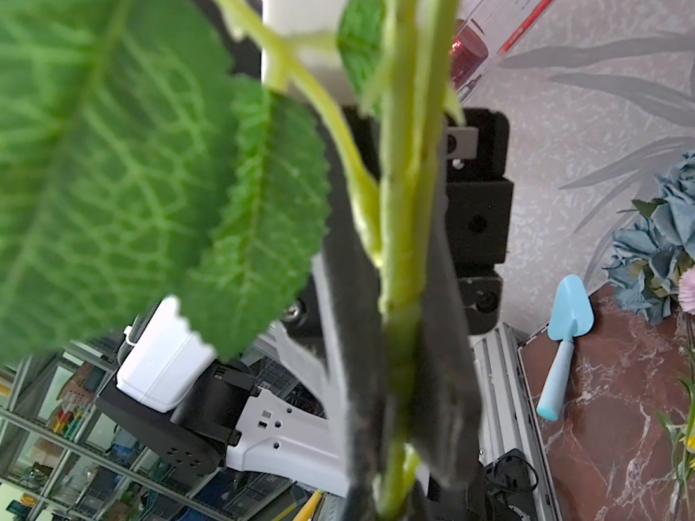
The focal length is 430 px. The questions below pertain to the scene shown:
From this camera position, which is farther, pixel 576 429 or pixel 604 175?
pixel 604 175

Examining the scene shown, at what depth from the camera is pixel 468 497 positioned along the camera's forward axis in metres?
0.433

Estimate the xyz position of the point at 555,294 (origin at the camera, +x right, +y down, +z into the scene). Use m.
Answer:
(0.338, 0.051, 0.664)

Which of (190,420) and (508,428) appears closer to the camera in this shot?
(190,420)

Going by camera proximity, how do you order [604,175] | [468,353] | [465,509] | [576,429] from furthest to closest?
[604,175]
[576,429]
[465,509]
[468,353]

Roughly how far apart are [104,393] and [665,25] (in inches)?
26.51

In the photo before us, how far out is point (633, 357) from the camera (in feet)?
1.534

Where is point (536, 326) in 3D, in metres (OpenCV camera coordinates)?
(0.321, 0.105, 0.701)

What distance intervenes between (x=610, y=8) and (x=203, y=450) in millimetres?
608

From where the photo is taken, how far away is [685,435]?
0.301 m

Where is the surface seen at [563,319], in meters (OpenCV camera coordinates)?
(0.306, 0.077, 0.581)

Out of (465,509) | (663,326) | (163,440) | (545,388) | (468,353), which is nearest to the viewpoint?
(468,353)

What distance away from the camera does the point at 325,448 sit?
0.413 metres

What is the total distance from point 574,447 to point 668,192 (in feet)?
0.928

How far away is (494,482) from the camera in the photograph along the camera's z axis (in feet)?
1.708

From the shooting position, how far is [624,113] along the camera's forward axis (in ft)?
1.699

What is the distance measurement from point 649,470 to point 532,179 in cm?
35.3

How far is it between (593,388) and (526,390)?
11.2cm

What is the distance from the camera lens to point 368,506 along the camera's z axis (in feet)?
0.234

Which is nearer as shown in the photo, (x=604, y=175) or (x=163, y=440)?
(x=163, y=440)

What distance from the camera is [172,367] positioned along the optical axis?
0.325m

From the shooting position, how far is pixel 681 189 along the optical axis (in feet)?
1.154

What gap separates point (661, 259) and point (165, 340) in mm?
447
